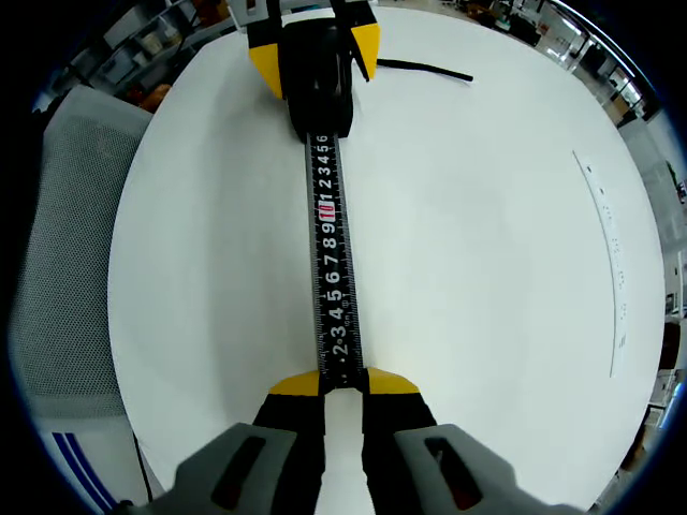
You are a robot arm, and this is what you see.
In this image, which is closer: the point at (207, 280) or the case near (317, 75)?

case near (317, 75)

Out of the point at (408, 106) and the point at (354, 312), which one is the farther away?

point at (408, 106)

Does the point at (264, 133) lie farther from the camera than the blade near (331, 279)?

Yes.

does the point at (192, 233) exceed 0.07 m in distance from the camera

Yes.

